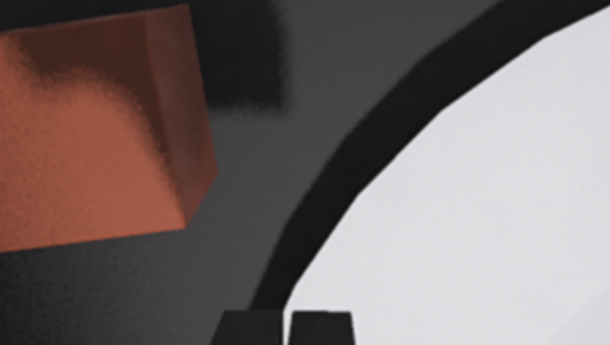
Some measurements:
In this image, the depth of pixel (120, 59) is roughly 12.0 cm.
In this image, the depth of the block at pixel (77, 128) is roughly 12.4 cm.
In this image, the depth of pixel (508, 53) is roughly 15.4 cm.
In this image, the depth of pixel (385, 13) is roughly 15.3 cm.
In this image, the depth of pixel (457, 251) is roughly 15.3 cm.
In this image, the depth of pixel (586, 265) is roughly 15.8 cm.
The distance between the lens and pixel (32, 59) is 12.1 cm.
